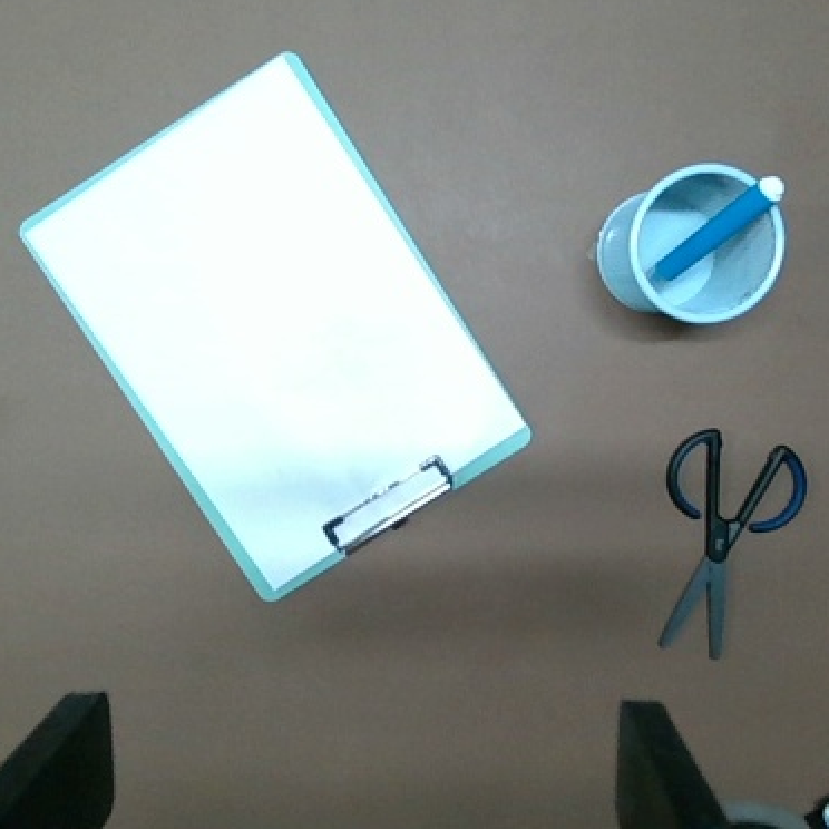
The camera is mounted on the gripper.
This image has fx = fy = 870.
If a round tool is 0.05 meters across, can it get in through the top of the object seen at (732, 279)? Yep.
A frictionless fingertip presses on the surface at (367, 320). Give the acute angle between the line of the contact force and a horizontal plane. ~90 degrees.
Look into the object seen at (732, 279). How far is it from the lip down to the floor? ~0.09 meters.
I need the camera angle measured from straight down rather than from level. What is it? ~6 degrees.
